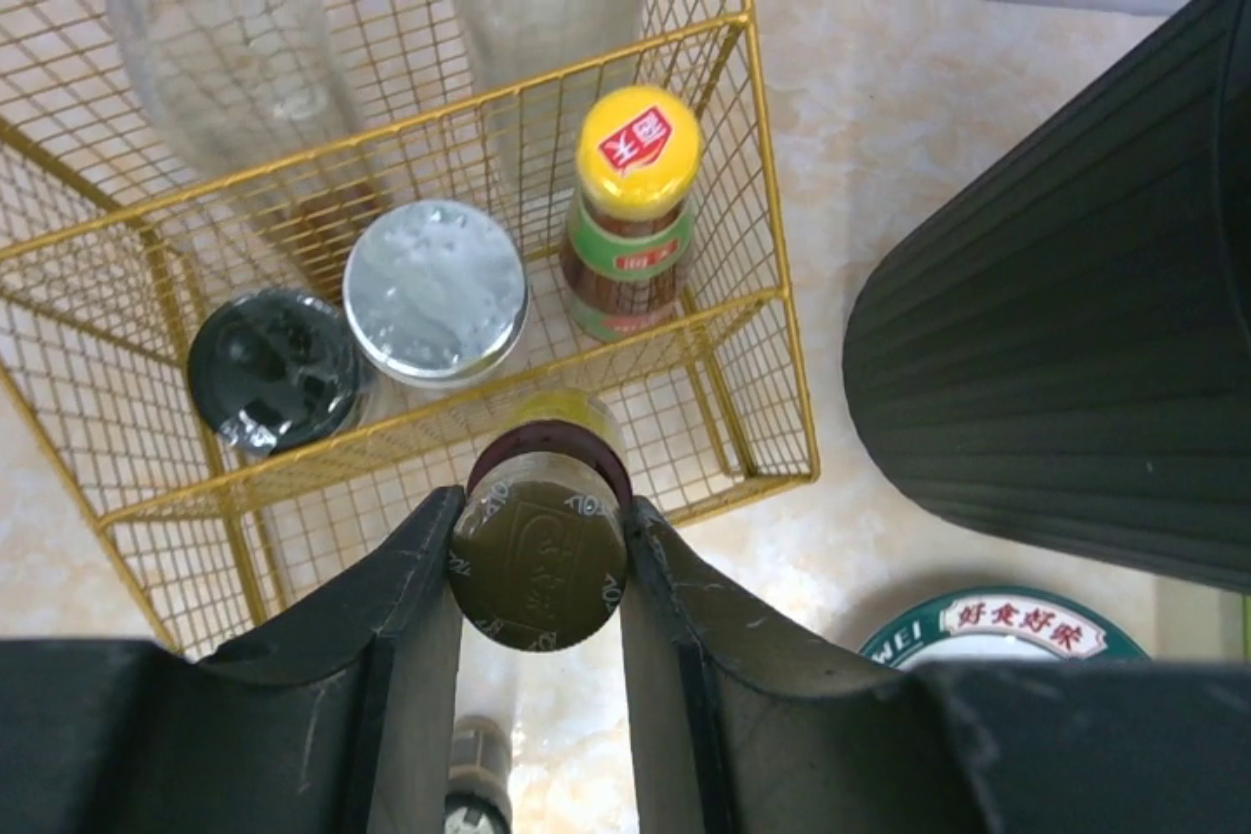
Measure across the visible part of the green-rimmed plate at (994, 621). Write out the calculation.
Real span ~ 12.2 cm
Edges: (879, 629), (1110, 621)
Apparent span = sqrt((1110 - 879)**2 + (629 - 621)**2) = 231 px
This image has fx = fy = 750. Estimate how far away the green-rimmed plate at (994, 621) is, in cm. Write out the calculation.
Distance = focal length * real span / apparent span = 750 * 12.2 / 231 = 39.6 cm
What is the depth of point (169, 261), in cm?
38.3
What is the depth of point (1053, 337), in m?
0.233
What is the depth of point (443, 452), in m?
0.412
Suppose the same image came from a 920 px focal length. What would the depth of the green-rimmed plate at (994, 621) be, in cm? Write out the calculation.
Distance = focal length * real span / apparent span = 920 * 12.2 / 231 = 48.6 cm
